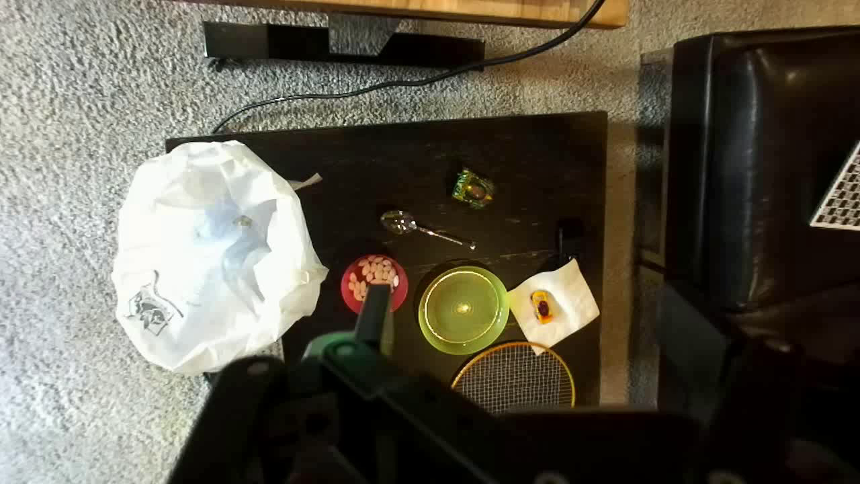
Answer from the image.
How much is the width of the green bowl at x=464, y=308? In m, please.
0.18 m.
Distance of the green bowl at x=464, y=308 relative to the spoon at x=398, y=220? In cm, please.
22 cm.
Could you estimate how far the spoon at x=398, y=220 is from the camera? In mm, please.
912 mm.
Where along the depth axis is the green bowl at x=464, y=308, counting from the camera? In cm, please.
98 cm.
